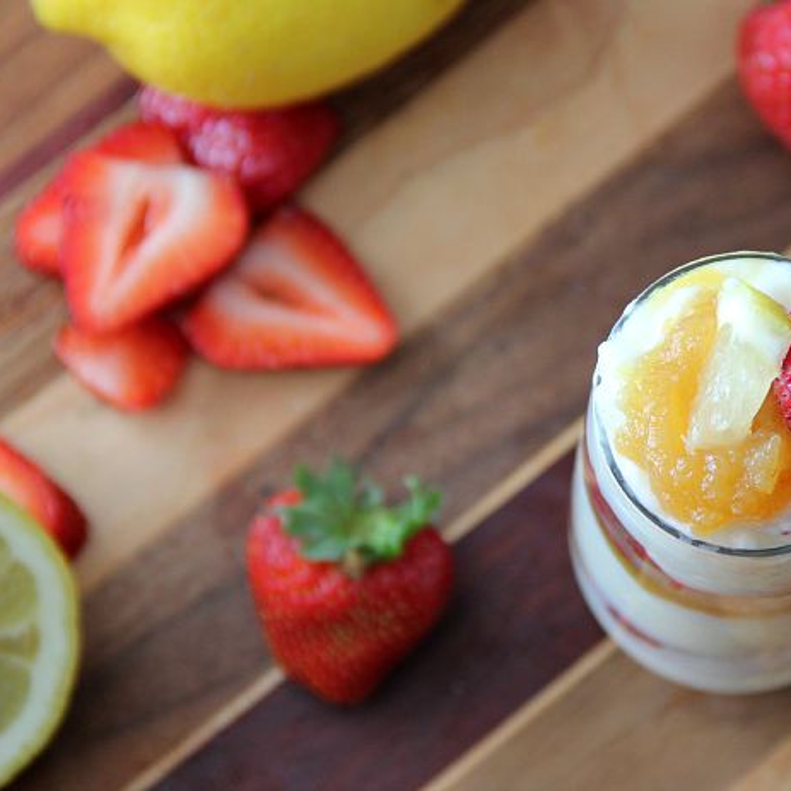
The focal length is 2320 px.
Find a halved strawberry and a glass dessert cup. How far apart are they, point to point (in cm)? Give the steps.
Halved strawberry: at (291, 303), depth ≈ 45.6 cm
Glass dessert cup: at (720, 578), depth ≈ 38.7 cm
Gap across the image ≈ 9.4 cm
Depth gap = 45.6 − 38.7 = 6.9 cm
Total distance = √(gap across the image² + depth gap²) = √(9.4² + 6.9²) = 11.7 cm
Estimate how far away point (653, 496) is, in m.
0.372
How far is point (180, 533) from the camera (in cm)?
45.0
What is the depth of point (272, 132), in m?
0.456
